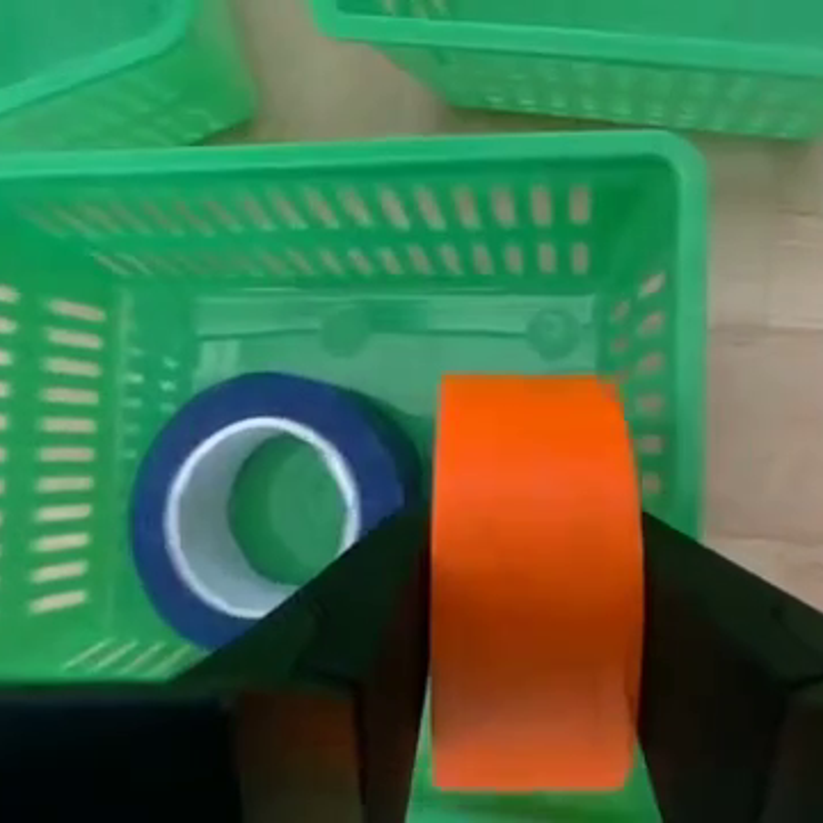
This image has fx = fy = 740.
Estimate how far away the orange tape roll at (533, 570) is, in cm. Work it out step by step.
Actual span: about 2.4 cm
Edge pixels: (430, 584), (643, 584)
Apparent span = 643 - 430 = 213 px
Depth = focal length * actual span / apparent span = 740 * 2.4 / 213 = 8.3 cm
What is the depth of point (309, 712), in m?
0.05
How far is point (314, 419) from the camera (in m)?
0.16
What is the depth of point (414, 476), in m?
0.17
